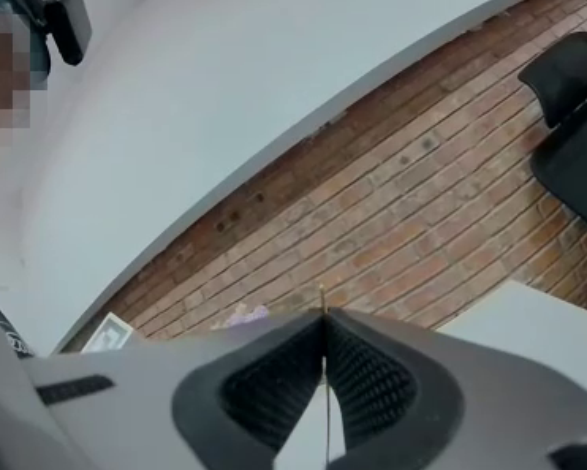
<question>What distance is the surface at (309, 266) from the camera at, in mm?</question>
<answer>759 millimeters</answer>
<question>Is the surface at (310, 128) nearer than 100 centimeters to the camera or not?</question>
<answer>yes</answer>
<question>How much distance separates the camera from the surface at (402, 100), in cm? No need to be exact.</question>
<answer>63 centimeters</answer>
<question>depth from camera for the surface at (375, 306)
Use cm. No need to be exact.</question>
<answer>68 centimeters</answer>
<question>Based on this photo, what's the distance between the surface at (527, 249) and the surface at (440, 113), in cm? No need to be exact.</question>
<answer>49 centimeters</answer>
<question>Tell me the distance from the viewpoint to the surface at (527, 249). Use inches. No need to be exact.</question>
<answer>20 inches</answer>
